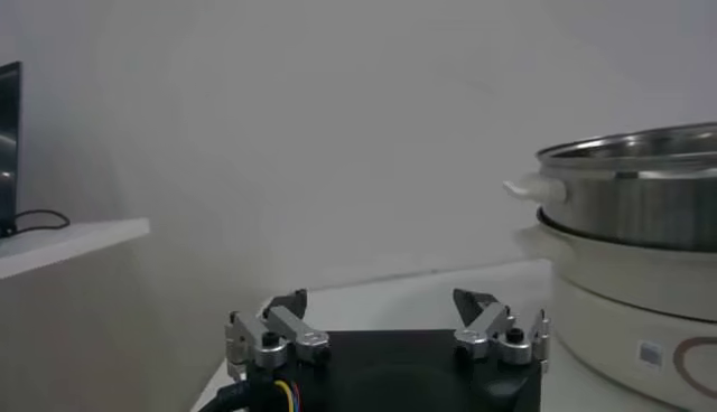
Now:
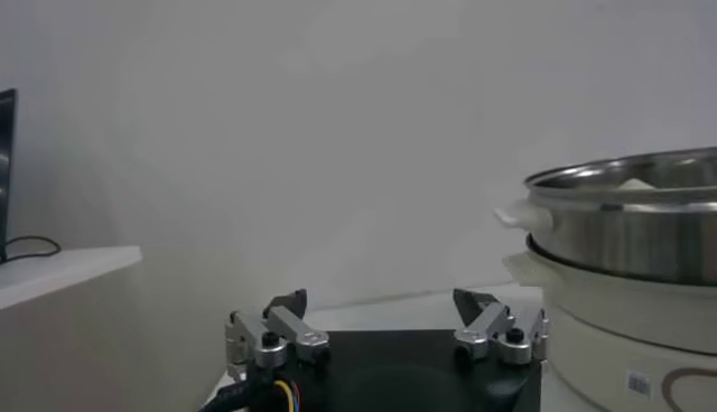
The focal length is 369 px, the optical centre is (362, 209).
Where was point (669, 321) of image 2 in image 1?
[683, 291]
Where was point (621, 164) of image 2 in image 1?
[637, 138]
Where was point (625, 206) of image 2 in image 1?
[641, 173]
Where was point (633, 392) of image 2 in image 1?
[645, 363]
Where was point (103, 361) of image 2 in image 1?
[113, 336]
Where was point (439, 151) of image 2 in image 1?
[448, 128]
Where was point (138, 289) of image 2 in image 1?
[146, 266]
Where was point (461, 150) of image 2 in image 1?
[469, 127]
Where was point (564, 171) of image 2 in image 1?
[578, 146]
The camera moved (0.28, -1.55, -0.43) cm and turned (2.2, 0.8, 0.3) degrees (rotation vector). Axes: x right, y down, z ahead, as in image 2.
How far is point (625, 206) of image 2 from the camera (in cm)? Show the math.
Match in image 1: (641, 173)
Lens distortion: small
Corrected for the turn = (641, 173) rotated by (-2.2, -0.8, -0.3) degrees = (632, 186)
Shift in y = 186 - 206 = -20 px
Pixels from centre = 186 - 209 = -23 px
Depth = (focal length * move down - pixels from centre * move ahead) / shift = (369 * (-1.55) - (-23) * (-0.43)) / (-20) = (-571.95 - 9.89) / (-20) = -581.84 / (-20) = 29.1 cm
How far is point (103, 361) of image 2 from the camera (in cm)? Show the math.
Match in image 1: (113, 336)
Lens distortion: small
Corrected for the turn = (113, 336) rotated by (-2.2, -0.8, -0.3) degrees = (103, 355)
Shift in y = 355 - 361 = -6 px, too small to triangulate
Estimated depth ≈ 77.0 cm
